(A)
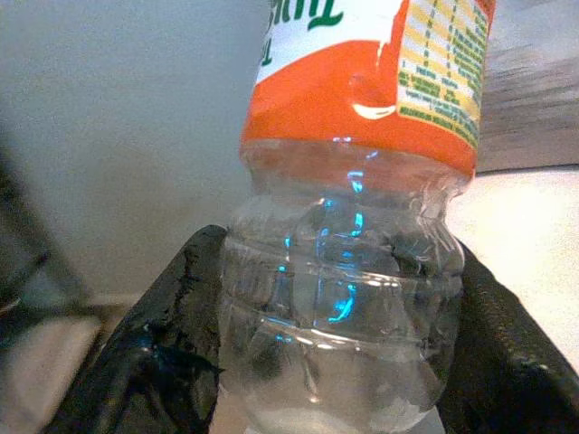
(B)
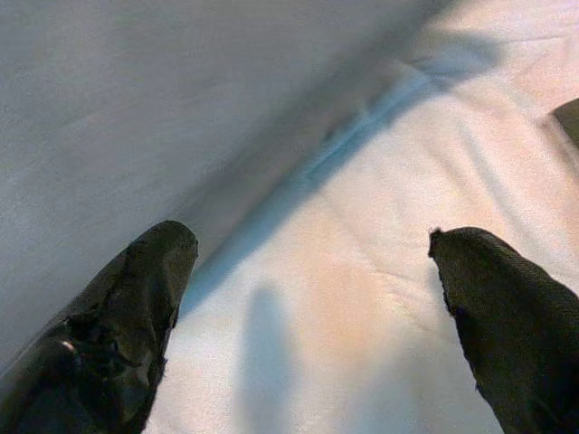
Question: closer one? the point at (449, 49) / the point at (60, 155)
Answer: The point at (60, 155), by the look of it.

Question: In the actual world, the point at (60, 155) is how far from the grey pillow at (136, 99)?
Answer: Somewhere around 3 cm.

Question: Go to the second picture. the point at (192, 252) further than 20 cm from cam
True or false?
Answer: False

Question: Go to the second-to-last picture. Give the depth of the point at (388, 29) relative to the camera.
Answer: Approximately 6 cm.

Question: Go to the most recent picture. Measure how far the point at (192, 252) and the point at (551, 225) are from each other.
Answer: Approximately 13 cm.

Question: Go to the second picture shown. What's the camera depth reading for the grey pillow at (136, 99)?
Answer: 11 cm.

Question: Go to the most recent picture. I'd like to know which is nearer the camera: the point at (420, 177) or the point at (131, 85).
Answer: Going with the point at (131, 85).

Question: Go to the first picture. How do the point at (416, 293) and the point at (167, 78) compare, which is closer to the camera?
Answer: That's the point at (416, 293).

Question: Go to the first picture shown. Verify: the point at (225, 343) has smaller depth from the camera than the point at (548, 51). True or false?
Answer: True

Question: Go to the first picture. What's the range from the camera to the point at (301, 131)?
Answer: Somewhere near 7 cm.

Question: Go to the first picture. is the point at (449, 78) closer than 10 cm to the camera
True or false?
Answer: True

